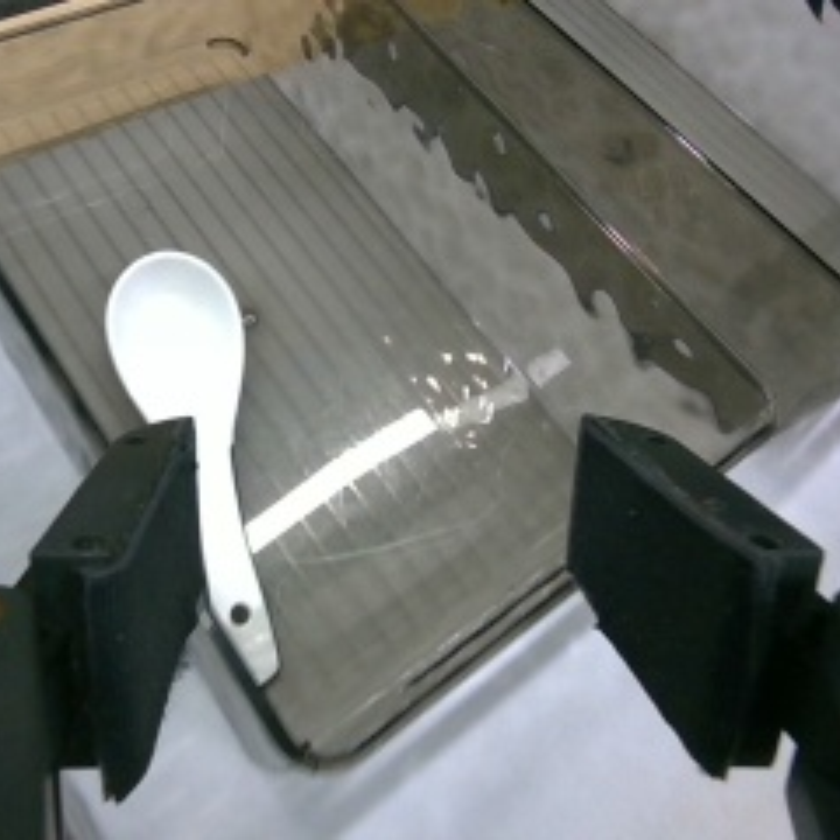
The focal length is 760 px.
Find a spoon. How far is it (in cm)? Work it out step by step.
Location: (173, 320)
Edges: (150, 258), (271, 623)
Apparent size = √((271 - 150)² + (623 - 258)²) = 385 px
Actual size ≈ 11.9 cm
Depth = focal length × actual size / apparent size = 760 × 11.9 / 385 = 23.5 cm
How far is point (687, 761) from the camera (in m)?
0.23
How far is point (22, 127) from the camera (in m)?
0.29
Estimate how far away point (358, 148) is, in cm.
31.0
